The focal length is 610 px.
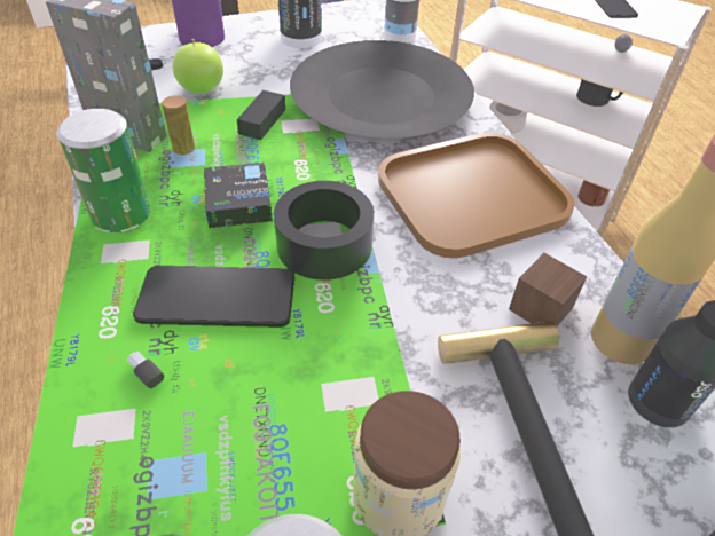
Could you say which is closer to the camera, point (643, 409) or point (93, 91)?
point (643, 409)

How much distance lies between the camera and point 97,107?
75.8cm

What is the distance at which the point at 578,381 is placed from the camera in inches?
22.26

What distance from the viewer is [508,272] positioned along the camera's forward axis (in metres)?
0.658

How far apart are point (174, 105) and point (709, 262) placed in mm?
588

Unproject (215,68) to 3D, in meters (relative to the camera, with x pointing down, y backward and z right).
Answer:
(-0.276, -0.845, -0.195)

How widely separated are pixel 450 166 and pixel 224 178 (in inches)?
11.08

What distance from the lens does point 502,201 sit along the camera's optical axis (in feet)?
2.403

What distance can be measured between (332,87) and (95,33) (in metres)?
0.332

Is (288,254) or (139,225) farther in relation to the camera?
(139,225)

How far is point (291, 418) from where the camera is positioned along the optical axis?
1.744ft

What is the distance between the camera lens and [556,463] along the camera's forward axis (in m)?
0.484

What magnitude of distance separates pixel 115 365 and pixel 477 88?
4.364ft

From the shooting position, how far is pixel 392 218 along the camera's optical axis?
2.333 ft

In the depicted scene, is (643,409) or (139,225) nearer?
(643,409)

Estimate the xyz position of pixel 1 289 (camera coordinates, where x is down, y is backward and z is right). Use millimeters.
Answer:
(56, -1637, -948)

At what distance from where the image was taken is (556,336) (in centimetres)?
57.1
